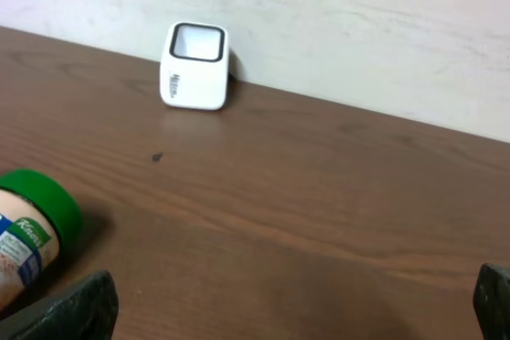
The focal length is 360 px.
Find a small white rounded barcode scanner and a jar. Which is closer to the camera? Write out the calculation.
Small white rounded barcode scanner: at (196, 50), depth ~ 49.3 cm
Jar: at (10, 226), depth ~ 21.0 cm
Comparison: 21.0 < 49.3
Closer: jar
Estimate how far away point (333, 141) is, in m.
0.480
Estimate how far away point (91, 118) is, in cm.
43.3
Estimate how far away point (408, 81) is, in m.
0.548
